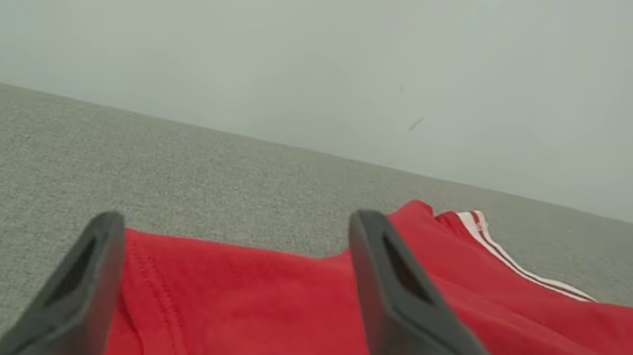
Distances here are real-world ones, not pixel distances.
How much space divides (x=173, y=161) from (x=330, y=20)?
0.265 meters

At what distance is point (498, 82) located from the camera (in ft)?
2.060

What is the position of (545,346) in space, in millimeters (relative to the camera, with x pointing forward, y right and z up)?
(241, 89, -67)

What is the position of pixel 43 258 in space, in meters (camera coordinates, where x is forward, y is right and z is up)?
(0.243, -0.124, -0.037)

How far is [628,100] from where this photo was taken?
66.3cm

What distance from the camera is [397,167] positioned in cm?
65.8

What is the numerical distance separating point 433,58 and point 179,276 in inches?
17.39

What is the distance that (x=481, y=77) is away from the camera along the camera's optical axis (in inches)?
24.48

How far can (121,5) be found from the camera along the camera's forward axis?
1.699ft

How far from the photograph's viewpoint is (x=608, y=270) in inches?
16.83

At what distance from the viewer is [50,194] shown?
0.940 feet

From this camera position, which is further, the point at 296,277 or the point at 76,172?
the point at 76,172

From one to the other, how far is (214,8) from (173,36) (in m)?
0.048

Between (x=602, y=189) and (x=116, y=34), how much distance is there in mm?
576

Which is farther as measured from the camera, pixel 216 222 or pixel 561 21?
pixel 561 21

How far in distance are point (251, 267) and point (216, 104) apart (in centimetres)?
37.3

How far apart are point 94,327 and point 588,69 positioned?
65.0 centimetres

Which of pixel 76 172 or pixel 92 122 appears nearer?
pixel 76 172

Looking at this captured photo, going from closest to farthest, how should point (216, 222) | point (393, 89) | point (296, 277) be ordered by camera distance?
point (296, 277) → point (216, 222) → point (393, 89)

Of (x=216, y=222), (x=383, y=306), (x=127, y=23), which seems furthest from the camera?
(x=127, y=23)

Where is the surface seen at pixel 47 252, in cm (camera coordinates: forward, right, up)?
(24.8, -12.5, -3.5)

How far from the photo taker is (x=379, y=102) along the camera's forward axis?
2.019 ft

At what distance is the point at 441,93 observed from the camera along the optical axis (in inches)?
24.51
